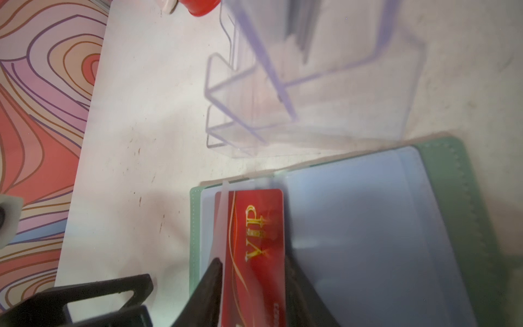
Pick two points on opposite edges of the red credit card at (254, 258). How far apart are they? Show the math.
Actual size ≈ 3.2 cm
Edge pixels: (225, 258), (284, 258)
Apparent size = 284 - 225 = 59 px
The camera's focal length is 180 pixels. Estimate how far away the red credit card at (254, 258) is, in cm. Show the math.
Distance = focal length · actual size / apparent size = 180 · 3.2 / 59 = 9.8 cm
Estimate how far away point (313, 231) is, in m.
0.099
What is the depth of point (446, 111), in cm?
7.6
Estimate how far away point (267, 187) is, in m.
0.120
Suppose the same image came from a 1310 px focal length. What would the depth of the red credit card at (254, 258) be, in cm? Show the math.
Distance = focal length · actual size / apparent size = 1310 · 3.2 / 59 = 71.1 cm
